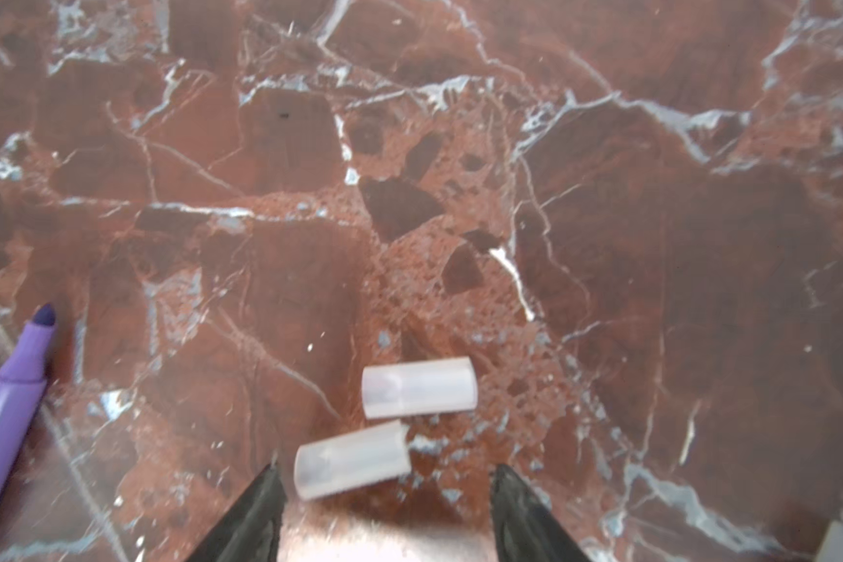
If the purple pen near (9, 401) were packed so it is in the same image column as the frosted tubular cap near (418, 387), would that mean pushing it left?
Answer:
no
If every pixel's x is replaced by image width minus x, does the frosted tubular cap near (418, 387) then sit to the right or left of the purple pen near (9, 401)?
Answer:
left
